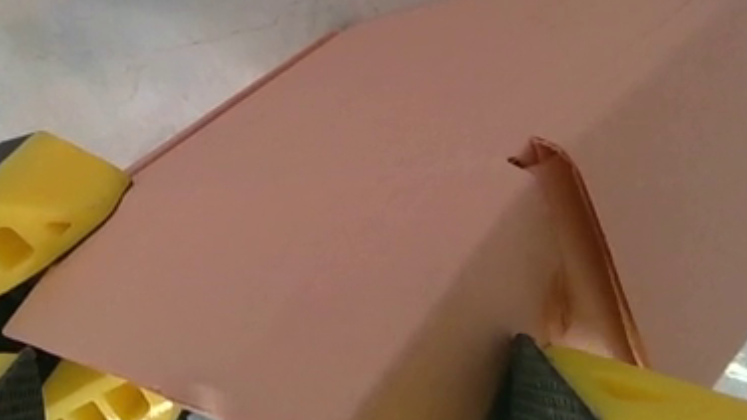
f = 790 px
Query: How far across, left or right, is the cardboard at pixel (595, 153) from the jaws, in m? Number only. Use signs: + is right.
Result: +0.040
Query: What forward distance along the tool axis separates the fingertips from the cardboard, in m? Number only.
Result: 0.016
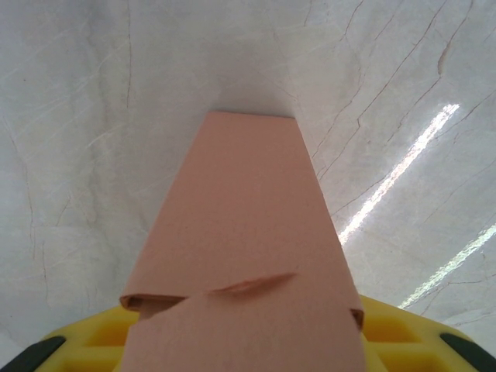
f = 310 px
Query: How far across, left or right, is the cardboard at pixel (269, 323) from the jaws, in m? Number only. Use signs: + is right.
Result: +0.003
